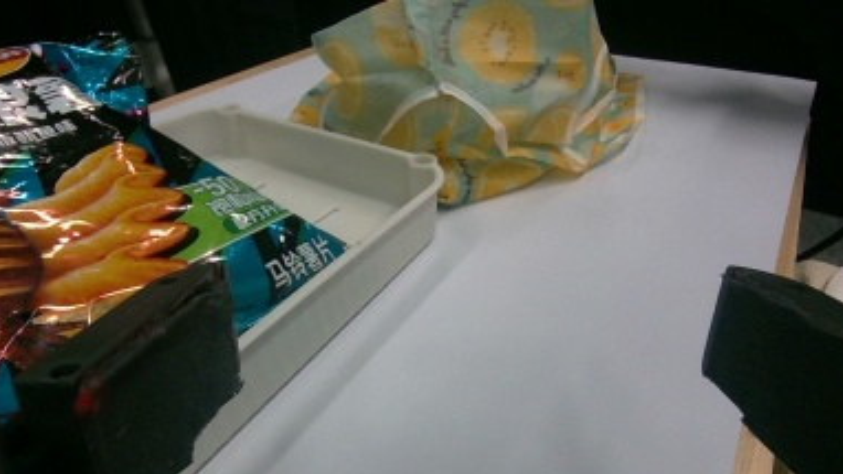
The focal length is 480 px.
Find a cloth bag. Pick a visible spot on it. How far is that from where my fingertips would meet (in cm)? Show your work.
Where the fingertips would meet: pixel (466, 296), depth ≈ 11.4 cm
Cloth bag: pixel (475, 82), depth ≈ 28.4 cm
Ahead = object depth − fingertip depth = 28.4 − 11.4 = 17.0 cm
Right of the fingertips ≈ 2.0 cm
Down from the fingertips ≈ -11.6 cm
Total distance = √(ahead² + right² + down²) = √(17.0² + 2.0² + (-11.6)²) = 20.7 cm
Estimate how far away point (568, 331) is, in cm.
22.4
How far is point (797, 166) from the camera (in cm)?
34.4
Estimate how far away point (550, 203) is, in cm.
31.1
